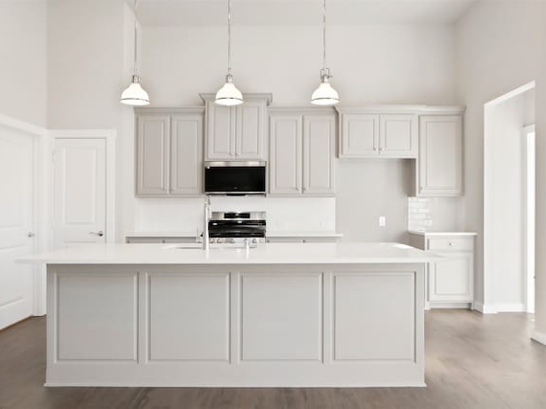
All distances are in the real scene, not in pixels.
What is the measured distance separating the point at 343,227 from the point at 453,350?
244 cm

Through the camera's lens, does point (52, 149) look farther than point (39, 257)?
Yes

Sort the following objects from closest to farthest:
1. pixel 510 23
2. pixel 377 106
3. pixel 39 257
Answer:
pixel 39 257 < pixel 510 23 < pixel 377 106

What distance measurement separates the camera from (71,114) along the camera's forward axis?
17.3ft

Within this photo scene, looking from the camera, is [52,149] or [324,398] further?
[52,149]

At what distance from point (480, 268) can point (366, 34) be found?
3275 mm

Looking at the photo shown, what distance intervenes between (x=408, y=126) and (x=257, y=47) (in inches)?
86.6

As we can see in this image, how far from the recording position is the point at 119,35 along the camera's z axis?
17.3 ft

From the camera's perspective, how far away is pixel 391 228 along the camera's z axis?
599 centimetres

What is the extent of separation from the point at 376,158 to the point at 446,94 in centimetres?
133

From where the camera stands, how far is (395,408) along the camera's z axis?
270 centimetres

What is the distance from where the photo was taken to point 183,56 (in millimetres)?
6026

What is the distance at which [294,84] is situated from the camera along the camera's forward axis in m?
6.01

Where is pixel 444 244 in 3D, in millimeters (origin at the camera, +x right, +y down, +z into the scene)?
(1978, 464, 5287)

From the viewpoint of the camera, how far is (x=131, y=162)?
5.61 meters

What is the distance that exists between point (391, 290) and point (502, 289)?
9.53ft

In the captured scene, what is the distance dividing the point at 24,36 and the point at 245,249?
3.52m

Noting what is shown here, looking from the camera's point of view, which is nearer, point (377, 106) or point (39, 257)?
point (39, 257)

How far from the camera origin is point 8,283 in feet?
15.1

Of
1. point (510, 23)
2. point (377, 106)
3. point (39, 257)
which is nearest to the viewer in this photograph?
point (39, 257)

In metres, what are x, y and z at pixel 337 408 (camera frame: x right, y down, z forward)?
(0.38, 1.21, 2.71)

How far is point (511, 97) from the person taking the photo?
4913 mm

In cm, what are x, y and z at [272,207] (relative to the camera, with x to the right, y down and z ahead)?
(-1, 4, 602)
